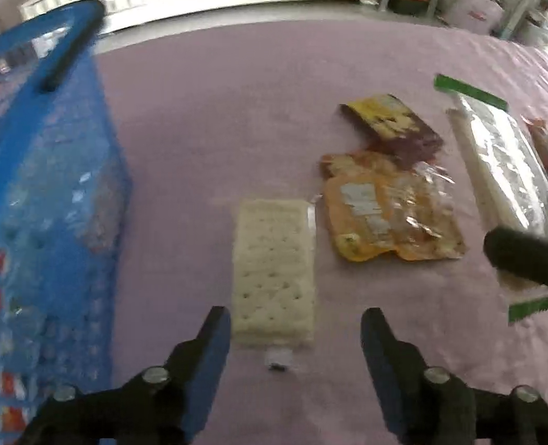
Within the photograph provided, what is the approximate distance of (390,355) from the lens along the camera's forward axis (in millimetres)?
82

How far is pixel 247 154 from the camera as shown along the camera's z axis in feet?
0.709

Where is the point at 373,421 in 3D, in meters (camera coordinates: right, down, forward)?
(0.048, 0.099, 0.131)

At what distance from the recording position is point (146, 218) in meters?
0.191

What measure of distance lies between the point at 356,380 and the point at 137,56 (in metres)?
0.357

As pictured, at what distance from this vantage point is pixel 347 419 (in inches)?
5.19

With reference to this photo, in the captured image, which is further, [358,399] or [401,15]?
[401,15]

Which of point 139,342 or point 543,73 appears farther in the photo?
point 543,73

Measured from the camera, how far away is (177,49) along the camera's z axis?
0.967ft

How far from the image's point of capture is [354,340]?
0.154 m

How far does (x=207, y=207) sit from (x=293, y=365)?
10.6 centimetres

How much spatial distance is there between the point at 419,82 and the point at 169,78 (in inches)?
9.36

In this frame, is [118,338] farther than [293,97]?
No

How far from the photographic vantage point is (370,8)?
1.287 metres

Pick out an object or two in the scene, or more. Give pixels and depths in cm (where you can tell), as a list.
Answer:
- purple cloth (237,115): 23.6 cm
- blue basket (2,204)
- small cracker pack (274,269): 15.6 cm

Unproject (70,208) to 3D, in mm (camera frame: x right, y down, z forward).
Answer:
(-89, -7, 120)

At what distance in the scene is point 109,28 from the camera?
44.00 inches

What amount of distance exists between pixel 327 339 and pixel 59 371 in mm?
128
